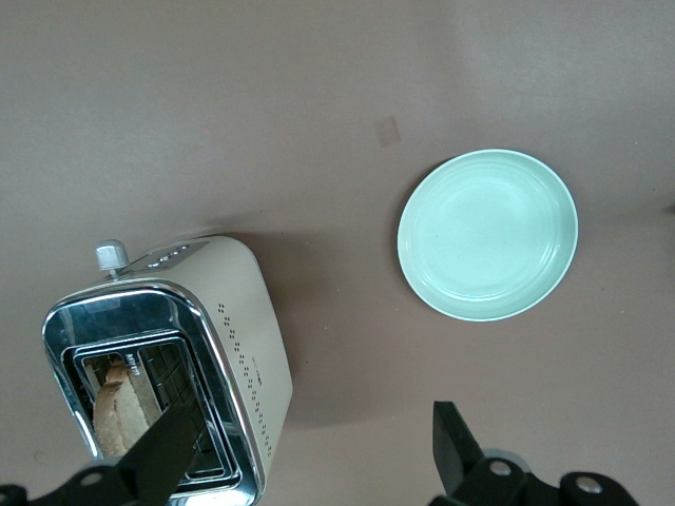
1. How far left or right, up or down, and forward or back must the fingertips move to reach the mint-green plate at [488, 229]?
right 18.1 cm, up 6.8 cm and forward 31.6 cm
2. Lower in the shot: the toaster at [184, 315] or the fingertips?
the fingertips
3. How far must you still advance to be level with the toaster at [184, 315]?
16.4 cm
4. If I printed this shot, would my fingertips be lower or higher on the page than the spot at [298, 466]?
higher
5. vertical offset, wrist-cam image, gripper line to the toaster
up 0.1 cm
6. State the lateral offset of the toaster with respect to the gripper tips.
left 11.6 cm
